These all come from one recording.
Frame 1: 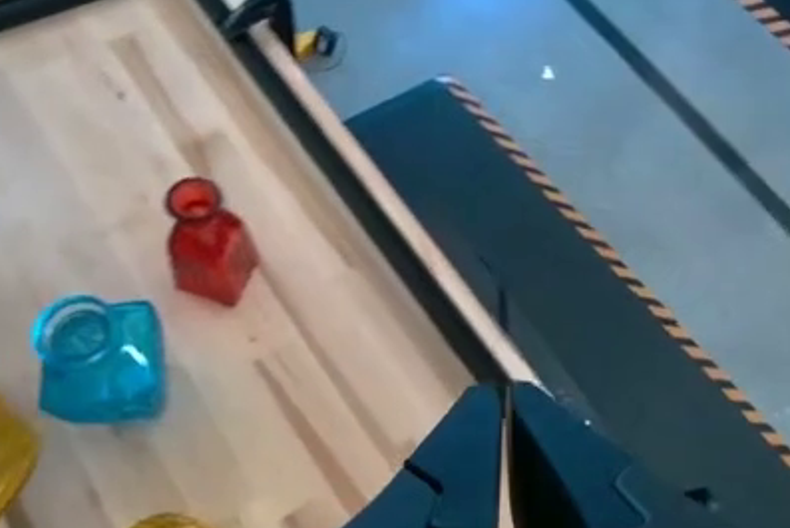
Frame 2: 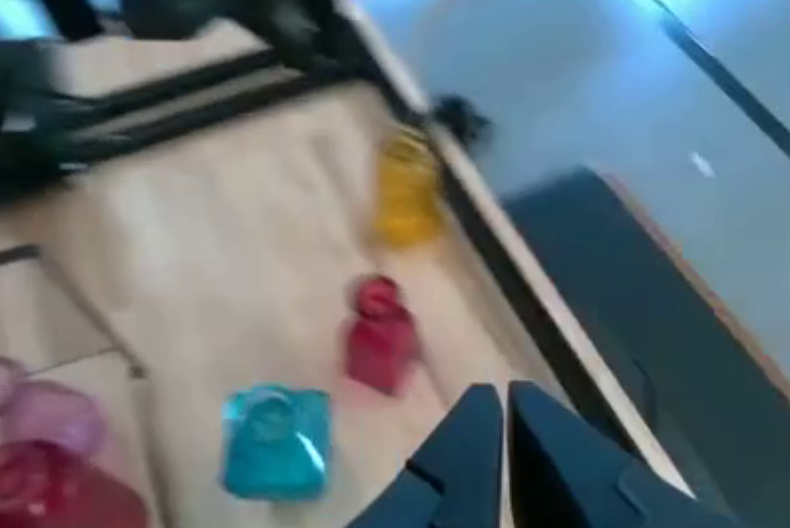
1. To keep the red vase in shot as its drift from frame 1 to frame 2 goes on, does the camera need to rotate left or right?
right
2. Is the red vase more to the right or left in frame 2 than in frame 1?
right
